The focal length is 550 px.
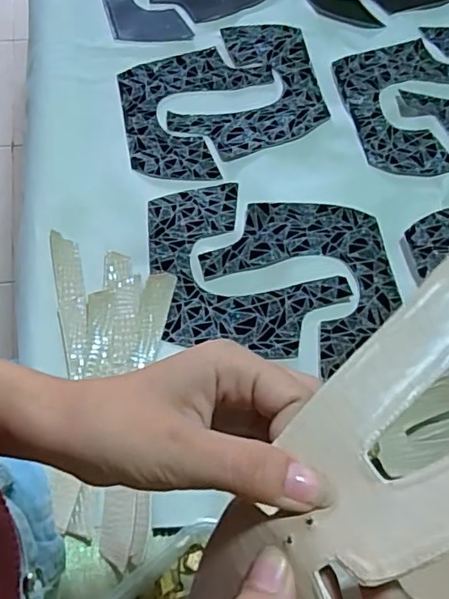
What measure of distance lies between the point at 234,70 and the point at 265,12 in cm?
9.7

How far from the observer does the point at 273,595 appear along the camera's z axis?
0.618 feet

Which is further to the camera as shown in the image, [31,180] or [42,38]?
[42,38]

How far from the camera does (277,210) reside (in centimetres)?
56.9

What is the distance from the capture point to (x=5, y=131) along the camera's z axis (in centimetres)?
140.3

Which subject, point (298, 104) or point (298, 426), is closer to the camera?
point (298, 426)

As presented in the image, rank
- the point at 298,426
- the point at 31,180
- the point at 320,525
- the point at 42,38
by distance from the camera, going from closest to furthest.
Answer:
the point at 320,525 → the point at 298,426 → the point at 31,180 → the point at 42,38

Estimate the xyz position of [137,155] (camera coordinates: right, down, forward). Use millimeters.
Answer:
(-98, -161, 589)

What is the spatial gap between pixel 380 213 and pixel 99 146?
0.31 meters

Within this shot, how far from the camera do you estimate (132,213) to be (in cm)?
55.6

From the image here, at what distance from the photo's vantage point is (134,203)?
561 mm

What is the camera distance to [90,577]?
44.5 cm

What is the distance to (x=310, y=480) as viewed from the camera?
0.663 feet

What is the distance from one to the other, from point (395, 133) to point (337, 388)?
479mm

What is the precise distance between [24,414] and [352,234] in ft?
1.35

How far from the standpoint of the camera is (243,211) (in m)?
0.57

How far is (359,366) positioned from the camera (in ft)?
0.73

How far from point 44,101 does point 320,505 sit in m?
0.57

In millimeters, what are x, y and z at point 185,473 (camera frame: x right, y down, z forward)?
(-15, 60, 205)

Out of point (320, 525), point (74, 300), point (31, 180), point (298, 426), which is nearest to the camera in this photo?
point (320, 525)

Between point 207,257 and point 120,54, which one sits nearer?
point 207,257

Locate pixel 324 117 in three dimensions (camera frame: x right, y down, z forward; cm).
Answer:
(11.3, -20.9, 61.9)
